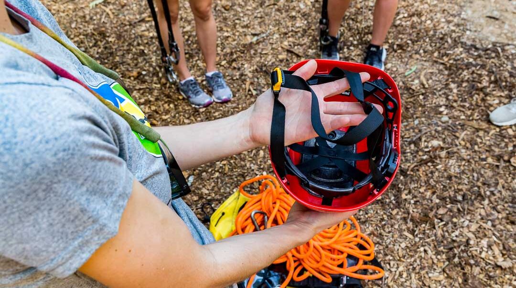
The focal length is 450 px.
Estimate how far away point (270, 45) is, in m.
2.624
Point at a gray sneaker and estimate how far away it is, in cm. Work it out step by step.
Pixel: (194, 94)
Opposite edges: (179, 82), (209, 105)
Span in pixels = √((209 - 179)² + (105 - 82)²) = 38 px
Physical span ≈ 20.0 cm
Depth = focal length · physical span / span in pixels = 450 · 20.0 / 38 = 236.8 cm
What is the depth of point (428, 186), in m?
1.924
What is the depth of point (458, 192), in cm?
189.0
